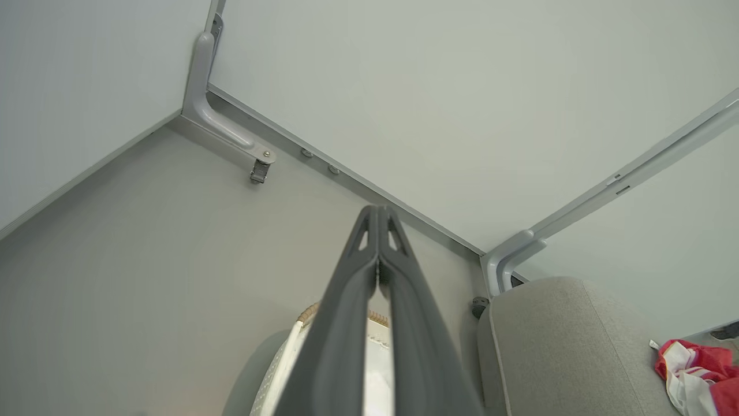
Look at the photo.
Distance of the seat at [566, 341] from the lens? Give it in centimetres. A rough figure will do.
Roughly 53 centimetres from the viewpoint.
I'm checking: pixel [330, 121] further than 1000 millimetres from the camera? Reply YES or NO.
NO
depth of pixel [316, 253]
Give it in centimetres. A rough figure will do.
Looks like 68 centimetres.
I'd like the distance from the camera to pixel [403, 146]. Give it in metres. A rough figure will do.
About 0.75 metres from the camera.
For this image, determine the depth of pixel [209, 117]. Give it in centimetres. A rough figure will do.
61 centimetres or so.
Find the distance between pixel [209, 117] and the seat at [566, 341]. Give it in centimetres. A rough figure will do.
~87 centimetres
